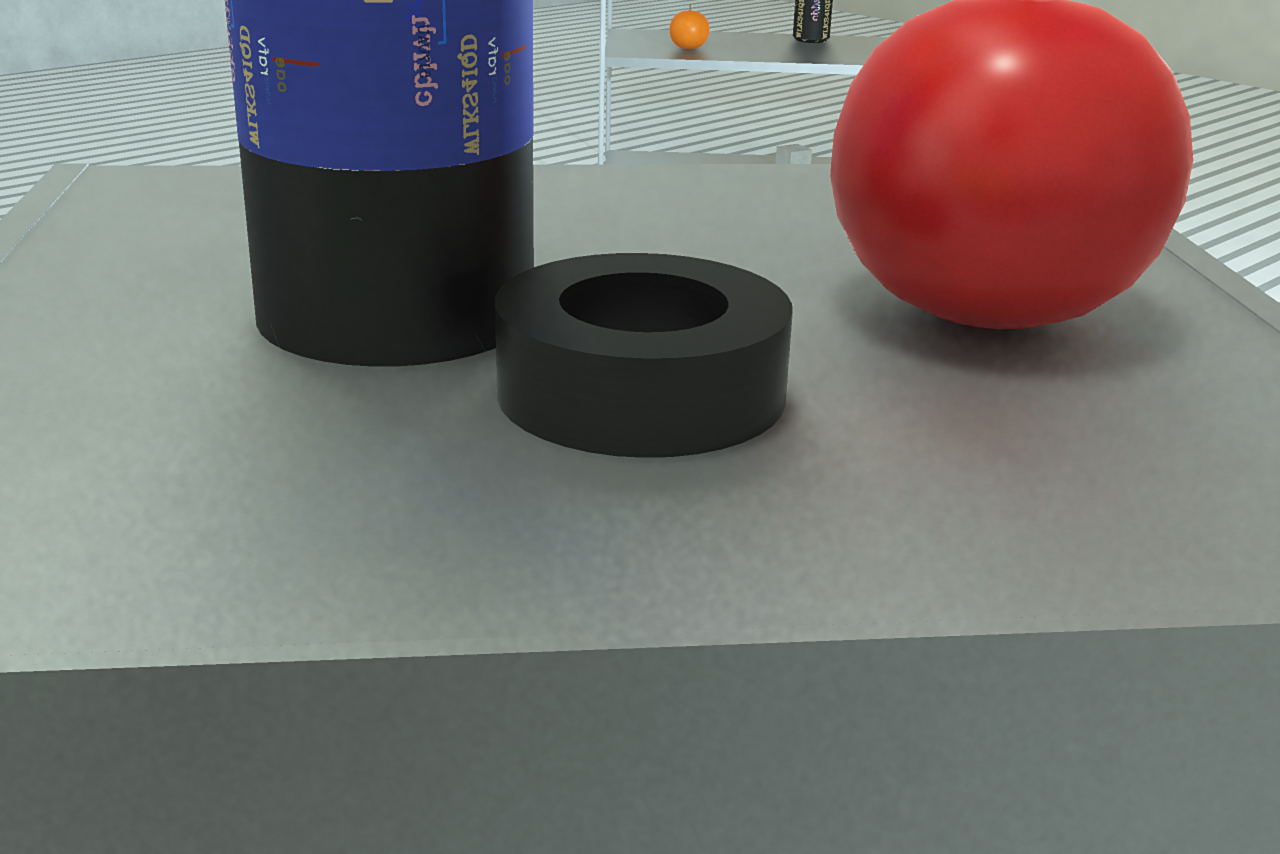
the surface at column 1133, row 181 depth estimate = 28 cm
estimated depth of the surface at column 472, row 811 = 21 cm
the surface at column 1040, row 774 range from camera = 22 cm
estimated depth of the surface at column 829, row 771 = 21 cm
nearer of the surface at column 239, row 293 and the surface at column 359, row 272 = The surface at column 359, row 272
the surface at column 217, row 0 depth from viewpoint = 320 cm
